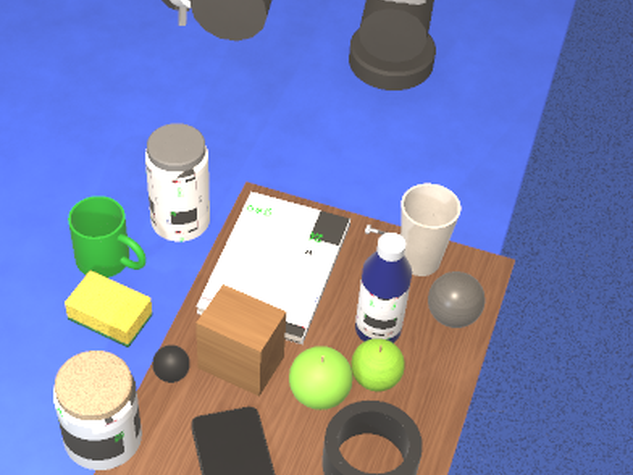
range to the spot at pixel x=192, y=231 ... 1.48 m
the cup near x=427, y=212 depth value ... 1.46 m
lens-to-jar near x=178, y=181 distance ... 1.40 m
